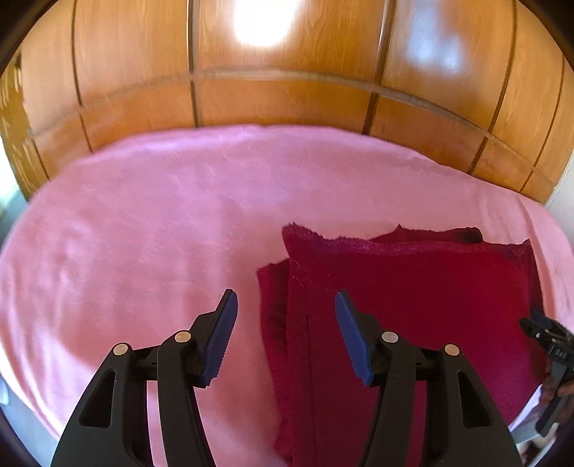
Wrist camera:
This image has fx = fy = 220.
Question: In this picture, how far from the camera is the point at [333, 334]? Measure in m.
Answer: 0.17 m

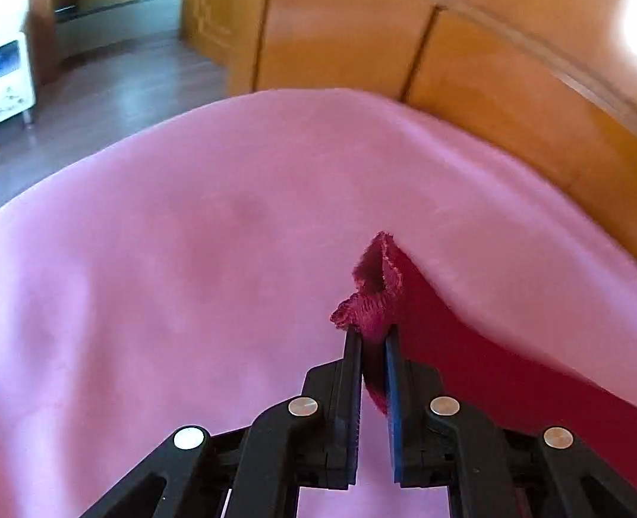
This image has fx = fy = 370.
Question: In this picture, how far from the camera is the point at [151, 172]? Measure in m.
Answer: 0.25 m

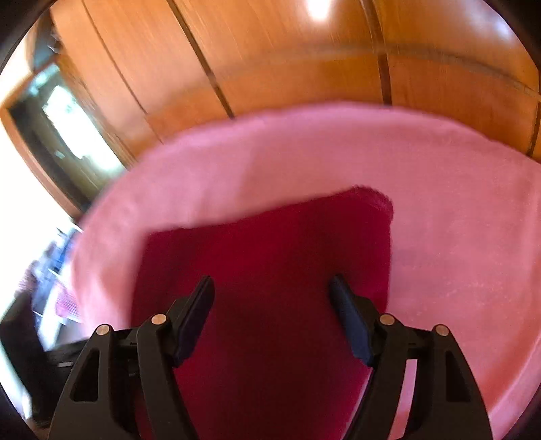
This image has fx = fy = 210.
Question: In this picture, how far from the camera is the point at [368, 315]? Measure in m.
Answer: 0.08 m

